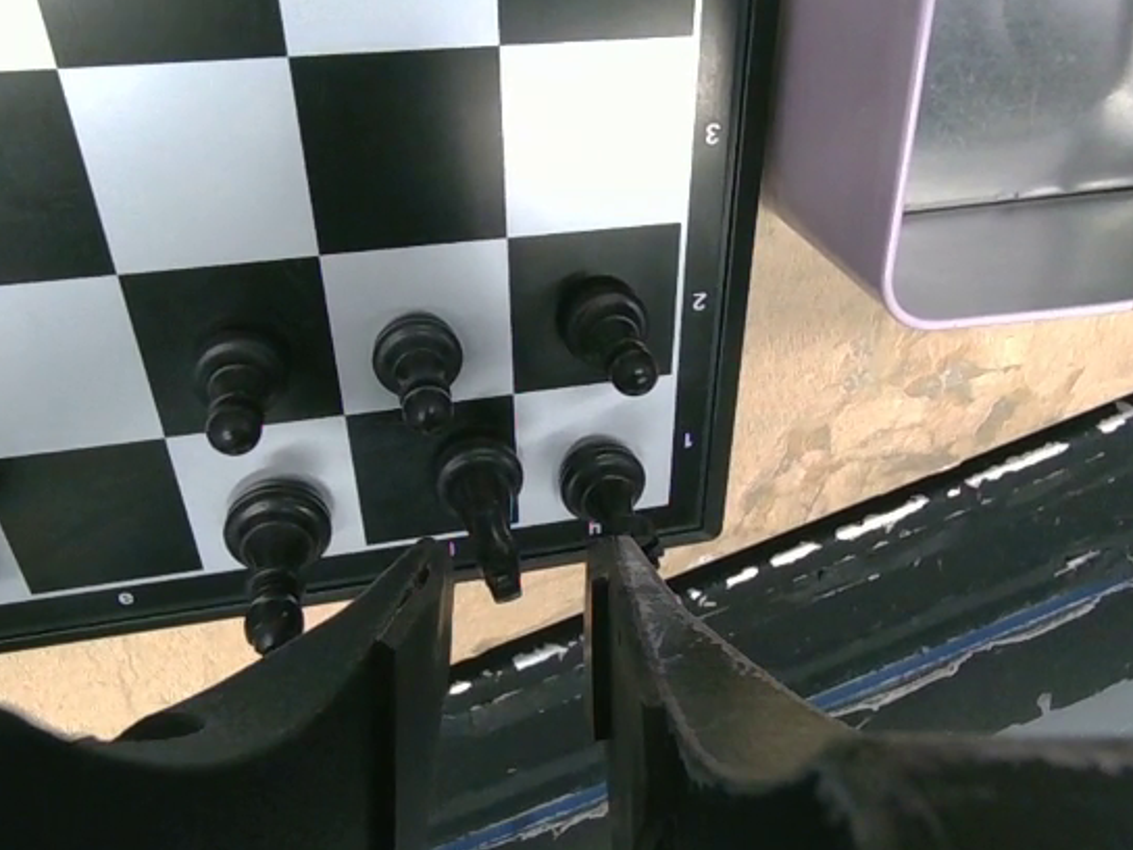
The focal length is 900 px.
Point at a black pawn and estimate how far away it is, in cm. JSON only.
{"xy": [419, 355], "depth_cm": 15.5}
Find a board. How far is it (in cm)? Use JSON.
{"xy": [88, 126], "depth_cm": 13.0}
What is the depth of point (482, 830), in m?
0.258
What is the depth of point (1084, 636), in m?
0.273
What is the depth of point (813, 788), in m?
0.037
